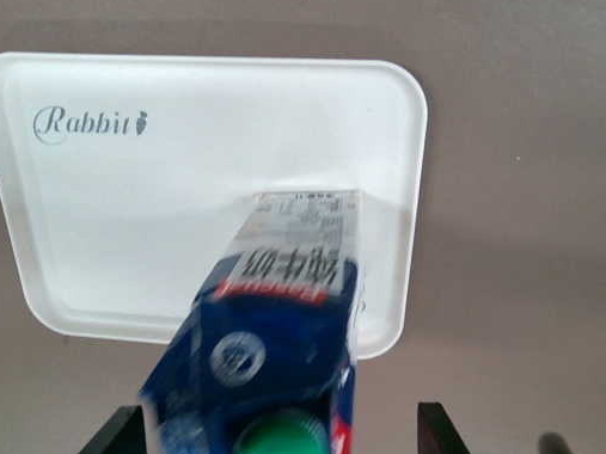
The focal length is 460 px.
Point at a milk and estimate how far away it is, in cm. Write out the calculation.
Pixel: (287, 314)
Edges: (164, 355), (351, 361)
Span in pixels = sqrt((351 - 164)^2 + (361 - 355)^2) = 187 px
Actual span: about 6.8 cm
Distance from the camera = focal length * actual span / span in pixels = 460 * 6.8 / 187 = 16.7 cm
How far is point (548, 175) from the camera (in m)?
0.307
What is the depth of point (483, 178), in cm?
31.3
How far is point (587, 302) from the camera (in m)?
0.340
